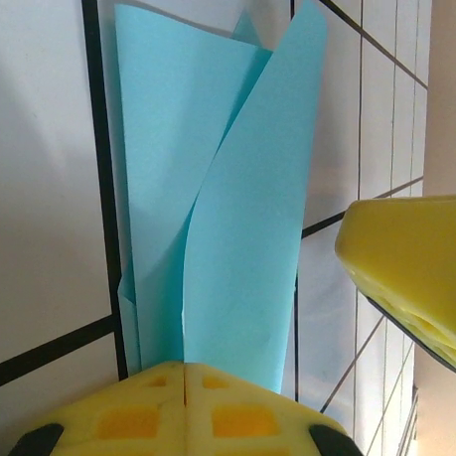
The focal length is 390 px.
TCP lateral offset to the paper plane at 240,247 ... 2 cm right
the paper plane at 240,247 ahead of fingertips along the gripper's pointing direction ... 3 cm
